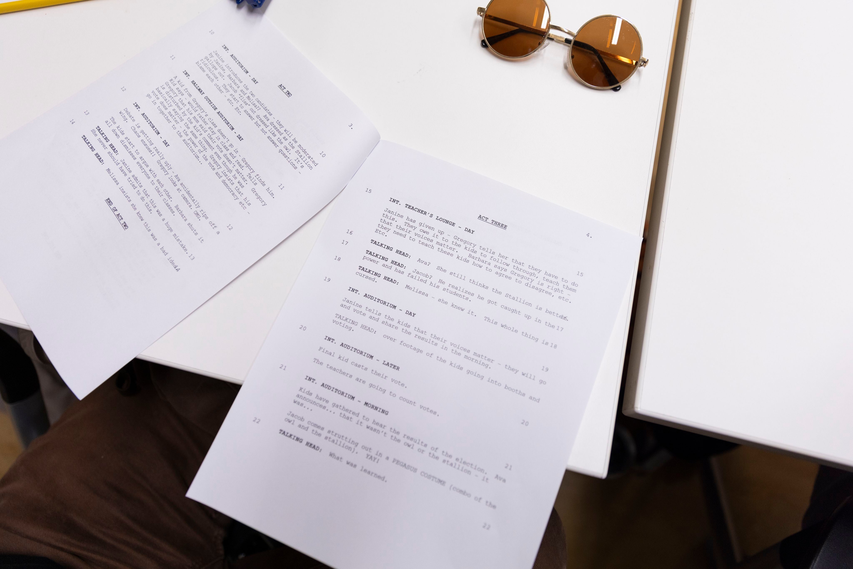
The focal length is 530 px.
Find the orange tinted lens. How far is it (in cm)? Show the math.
Location: (606, 51)
Endpoints: (581, 80), (629, 24)
Size in the image = sqrt((629 - 581)^2 + (80 - 24)^2) = 74 px
Real size ≈ 4.9 cm
Depth = focal length * real size / size in the image = 530 * 4.9 / 74 = 35.1 cm
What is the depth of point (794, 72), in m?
0.35
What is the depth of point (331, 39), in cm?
36.5
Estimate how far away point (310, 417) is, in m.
0.31
